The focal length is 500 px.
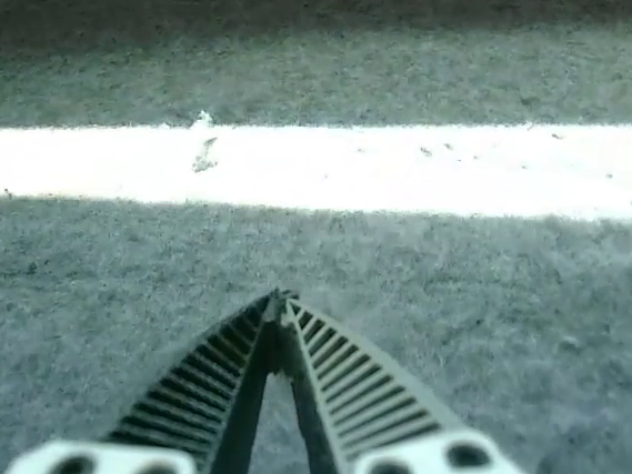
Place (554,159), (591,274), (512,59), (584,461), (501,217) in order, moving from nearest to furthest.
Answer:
(584,461) < (591,274) < (501,217) < (554,159) < (512,59)

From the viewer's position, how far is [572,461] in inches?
6.81

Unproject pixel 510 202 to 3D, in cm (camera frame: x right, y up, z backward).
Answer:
(9.4, 1.7, -24.3)

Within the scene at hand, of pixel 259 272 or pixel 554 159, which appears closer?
pixel 259 272

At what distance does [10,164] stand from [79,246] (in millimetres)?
78

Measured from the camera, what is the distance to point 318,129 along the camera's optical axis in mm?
279

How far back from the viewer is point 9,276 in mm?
226

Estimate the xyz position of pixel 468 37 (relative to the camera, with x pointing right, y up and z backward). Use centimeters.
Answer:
(10.0, 13.1, -32.9)

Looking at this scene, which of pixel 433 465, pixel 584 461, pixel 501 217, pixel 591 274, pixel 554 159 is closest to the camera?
pixel 433 465

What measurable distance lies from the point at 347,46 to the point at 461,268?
0.181m

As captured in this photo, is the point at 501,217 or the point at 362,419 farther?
the point at 501,217

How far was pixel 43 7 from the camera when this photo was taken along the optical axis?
0.370 meters

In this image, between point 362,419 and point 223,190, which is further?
point 223,190

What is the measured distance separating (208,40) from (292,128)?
0.355 feet

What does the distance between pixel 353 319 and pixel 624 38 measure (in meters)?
0.272

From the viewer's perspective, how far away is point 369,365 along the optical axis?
9.9 centimetres

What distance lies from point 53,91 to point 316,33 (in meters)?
0.172

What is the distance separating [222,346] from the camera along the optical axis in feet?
0.352

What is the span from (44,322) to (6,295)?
2.6 centimetres

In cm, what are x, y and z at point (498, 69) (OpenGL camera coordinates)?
(11.2, 10.3, -30.8)

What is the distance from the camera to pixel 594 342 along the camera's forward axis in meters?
0.198

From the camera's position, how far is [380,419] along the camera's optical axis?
86 millimetres

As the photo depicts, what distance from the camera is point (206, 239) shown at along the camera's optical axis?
235mm
